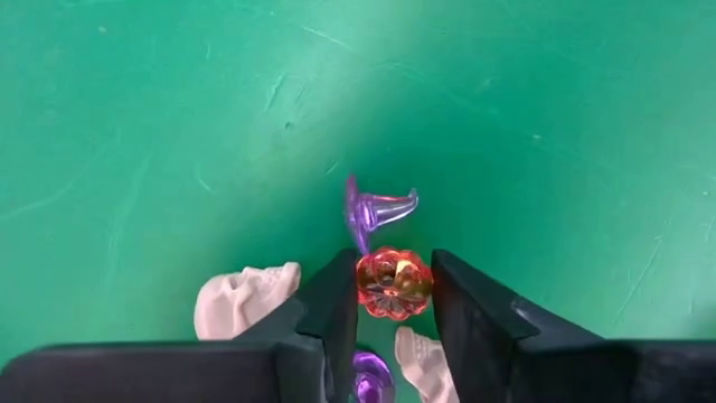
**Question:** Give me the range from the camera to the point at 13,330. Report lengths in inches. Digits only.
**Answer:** 4.5

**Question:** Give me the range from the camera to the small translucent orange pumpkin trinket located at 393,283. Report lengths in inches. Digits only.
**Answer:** 3.9

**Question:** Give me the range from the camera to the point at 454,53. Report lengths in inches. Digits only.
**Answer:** 4.5

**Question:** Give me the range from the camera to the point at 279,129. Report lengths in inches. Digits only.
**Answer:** 4.5

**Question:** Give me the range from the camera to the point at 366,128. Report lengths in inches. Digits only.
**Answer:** 4.5

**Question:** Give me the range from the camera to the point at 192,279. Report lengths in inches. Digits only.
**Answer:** 4.6

